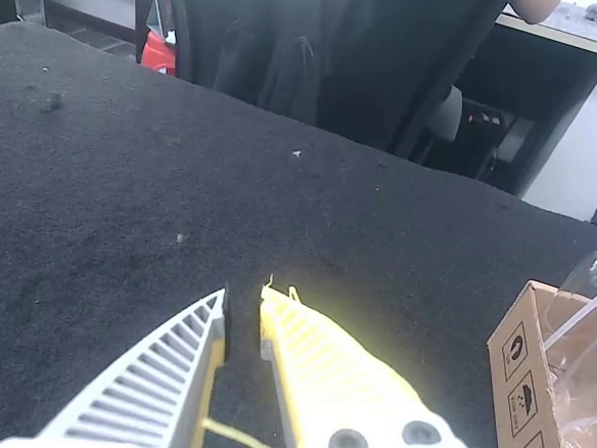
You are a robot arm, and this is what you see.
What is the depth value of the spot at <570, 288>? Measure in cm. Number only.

26.2

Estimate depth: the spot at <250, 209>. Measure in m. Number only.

0.390

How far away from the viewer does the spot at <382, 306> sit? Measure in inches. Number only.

13.2

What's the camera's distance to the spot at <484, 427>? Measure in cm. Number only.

27.6

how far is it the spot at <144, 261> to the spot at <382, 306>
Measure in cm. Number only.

17.0

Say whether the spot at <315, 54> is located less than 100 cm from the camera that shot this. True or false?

true

